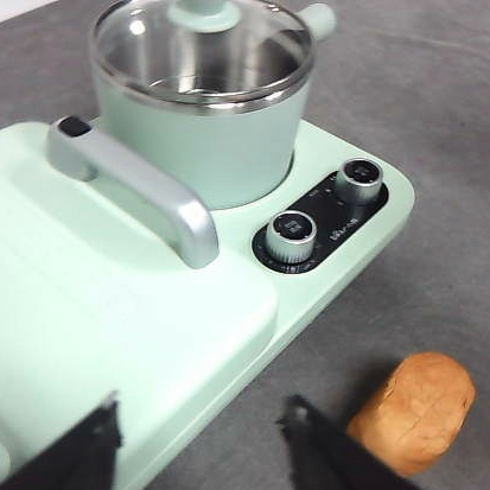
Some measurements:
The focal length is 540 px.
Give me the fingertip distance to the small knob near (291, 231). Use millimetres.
254 mm.

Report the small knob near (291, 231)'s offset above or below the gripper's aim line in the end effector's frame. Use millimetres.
22 mm down.

